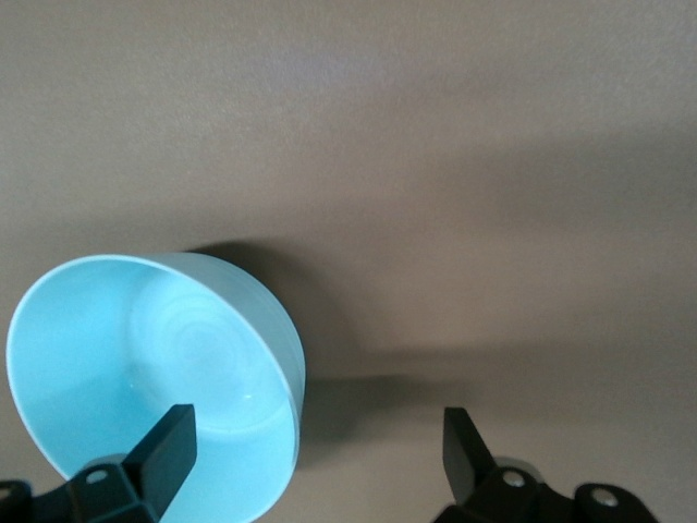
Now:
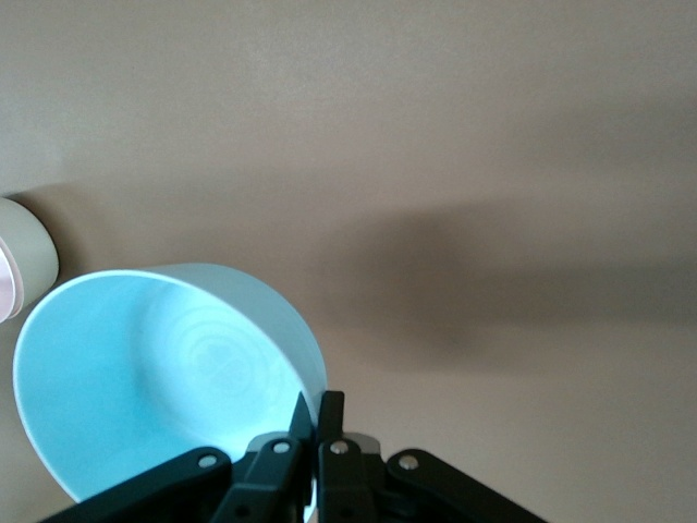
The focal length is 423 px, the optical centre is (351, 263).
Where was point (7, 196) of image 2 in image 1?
out of view
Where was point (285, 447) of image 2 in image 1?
on the gripper
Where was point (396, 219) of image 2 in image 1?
out of view
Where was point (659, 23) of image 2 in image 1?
[16, 39]
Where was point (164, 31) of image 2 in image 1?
out of view
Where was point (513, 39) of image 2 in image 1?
out of view
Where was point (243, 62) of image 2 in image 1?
out of view
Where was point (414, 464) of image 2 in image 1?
on the gripper
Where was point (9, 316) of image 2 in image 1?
out of view
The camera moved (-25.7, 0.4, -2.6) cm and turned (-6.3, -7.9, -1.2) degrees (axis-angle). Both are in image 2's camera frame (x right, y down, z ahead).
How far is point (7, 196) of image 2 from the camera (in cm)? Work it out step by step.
Match in image 1: out of view, so can't triangulate
Depth by eye: about 39.6 cm
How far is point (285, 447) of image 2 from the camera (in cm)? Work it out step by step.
Match in image 1: it moves with the camera, so can't triangulate
Depth by eye: about 11.7 cm
